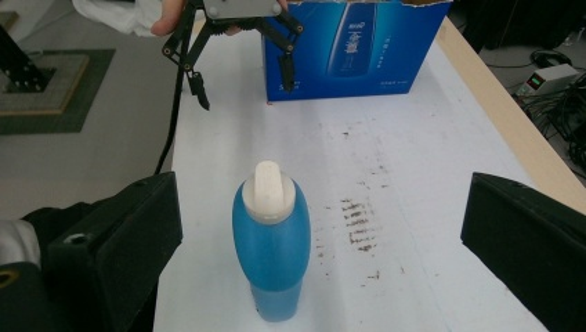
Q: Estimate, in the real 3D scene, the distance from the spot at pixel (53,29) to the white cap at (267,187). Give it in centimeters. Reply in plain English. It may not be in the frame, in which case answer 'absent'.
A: About 222.2 centimetres apart.
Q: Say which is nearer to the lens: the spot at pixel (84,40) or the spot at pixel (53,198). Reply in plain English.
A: Should be the spot at pixel (53,198).
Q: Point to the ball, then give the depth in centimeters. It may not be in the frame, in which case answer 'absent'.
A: absent
